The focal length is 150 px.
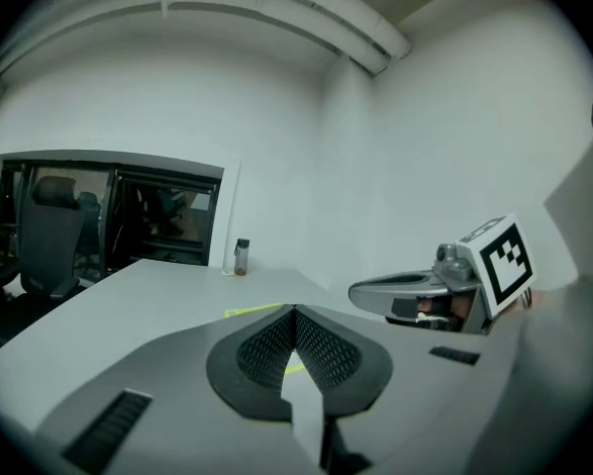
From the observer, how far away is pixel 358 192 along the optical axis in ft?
2.564

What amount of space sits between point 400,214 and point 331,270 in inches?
17.92

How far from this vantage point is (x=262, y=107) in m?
0.886

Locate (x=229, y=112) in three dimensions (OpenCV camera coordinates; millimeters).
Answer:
(-442, -839, 798)

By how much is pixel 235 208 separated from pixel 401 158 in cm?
100.8

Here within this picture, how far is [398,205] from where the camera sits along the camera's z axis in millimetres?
702

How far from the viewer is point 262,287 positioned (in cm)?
68.4

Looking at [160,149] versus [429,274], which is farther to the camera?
[160,149]

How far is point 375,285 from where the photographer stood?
15.8 cm

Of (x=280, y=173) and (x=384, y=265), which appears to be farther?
(x=280, y=173)

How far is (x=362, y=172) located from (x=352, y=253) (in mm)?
457

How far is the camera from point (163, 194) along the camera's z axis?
99.4 cm

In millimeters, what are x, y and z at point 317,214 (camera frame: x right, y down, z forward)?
(137, -146, 969)

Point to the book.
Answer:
(257,309)

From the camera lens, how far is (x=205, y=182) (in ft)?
3.284

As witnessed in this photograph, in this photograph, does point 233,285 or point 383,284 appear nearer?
point 383,284

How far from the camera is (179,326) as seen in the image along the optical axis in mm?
295

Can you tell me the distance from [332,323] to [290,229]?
991 mm
